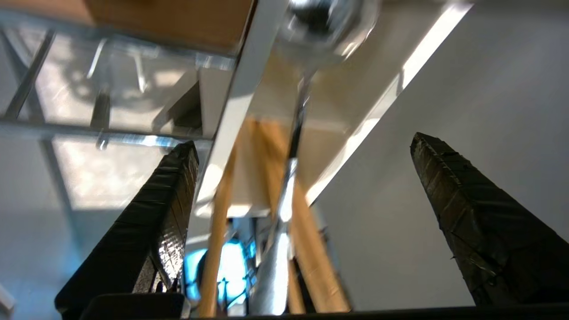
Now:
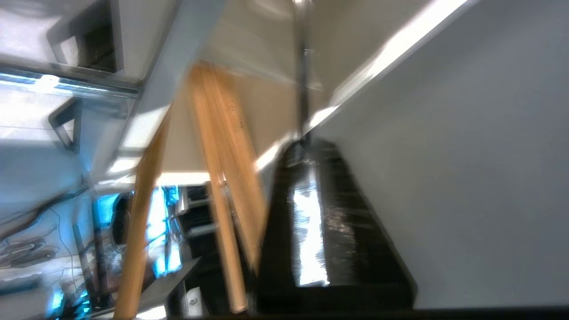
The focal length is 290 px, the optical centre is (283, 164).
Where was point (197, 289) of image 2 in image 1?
out of view
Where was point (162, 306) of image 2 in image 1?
out of view
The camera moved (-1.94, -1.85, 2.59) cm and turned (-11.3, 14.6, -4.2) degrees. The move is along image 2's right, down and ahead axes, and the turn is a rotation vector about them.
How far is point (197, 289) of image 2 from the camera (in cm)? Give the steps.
Match in image 1: out of view, so can't triangulate
Depth by eye ≈ 42.1 cm
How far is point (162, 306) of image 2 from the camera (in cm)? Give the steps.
Match in image 1: out of view, so can't triangulate
Depth by eye ≈ 38.3 cm
